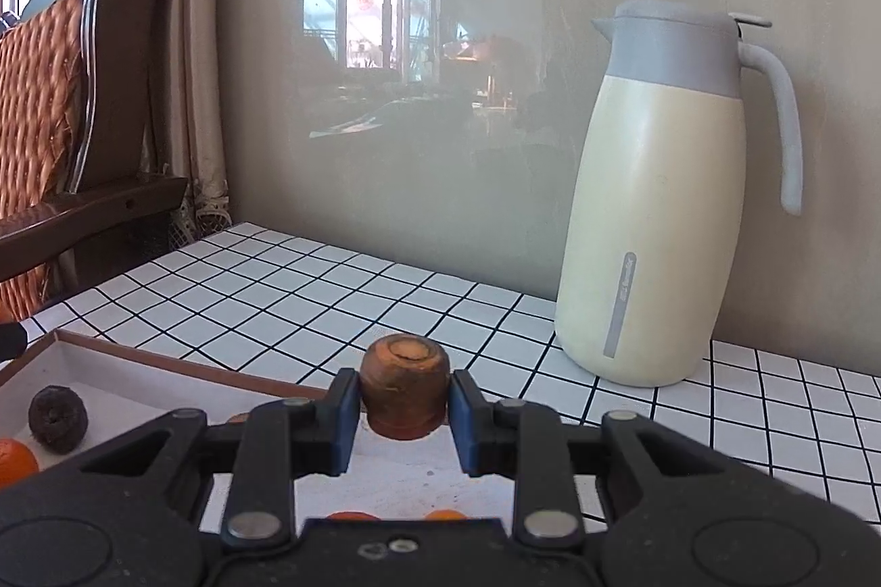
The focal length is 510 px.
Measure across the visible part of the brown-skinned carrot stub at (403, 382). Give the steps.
True size ≈ 3.0 cm
Edge pixels: (396, 440), (410, 334)
Size in the image = √((410 − 396)² + (440 − 334)²) = 107 px
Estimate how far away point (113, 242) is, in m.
0.57
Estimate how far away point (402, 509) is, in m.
0.24
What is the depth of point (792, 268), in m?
0.36
